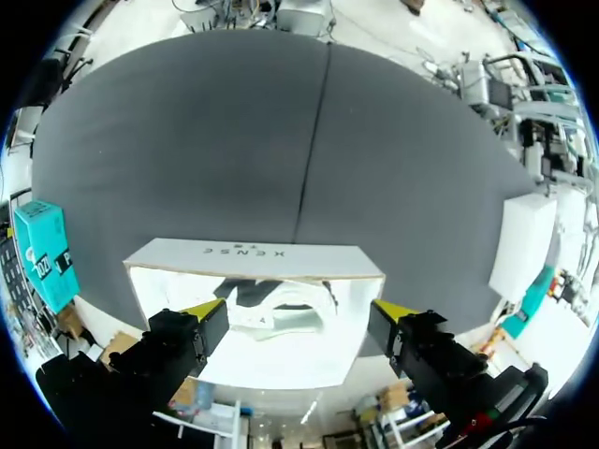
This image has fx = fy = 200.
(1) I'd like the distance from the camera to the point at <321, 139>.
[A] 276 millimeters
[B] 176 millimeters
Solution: A
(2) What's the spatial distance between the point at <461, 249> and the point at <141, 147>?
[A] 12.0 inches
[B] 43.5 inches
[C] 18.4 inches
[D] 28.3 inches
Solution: D
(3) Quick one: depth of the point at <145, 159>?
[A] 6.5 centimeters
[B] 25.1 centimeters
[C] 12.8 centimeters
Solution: B
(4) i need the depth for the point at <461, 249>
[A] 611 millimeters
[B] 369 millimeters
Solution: B
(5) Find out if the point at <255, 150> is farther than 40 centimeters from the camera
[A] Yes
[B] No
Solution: B
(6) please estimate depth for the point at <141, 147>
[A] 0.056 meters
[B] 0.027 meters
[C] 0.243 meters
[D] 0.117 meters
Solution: C
